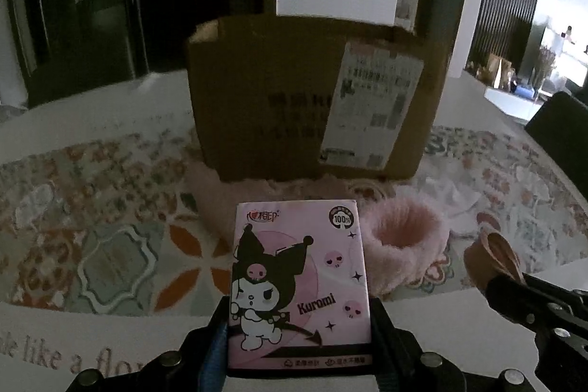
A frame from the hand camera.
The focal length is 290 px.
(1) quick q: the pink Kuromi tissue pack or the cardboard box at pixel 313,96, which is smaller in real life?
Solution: The pink Kuromi tissue pack
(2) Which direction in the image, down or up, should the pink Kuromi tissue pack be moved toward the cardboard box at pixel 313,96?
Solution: Up
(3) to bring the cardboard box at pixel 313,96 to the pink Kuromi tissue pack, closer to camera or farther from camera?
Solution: Closer
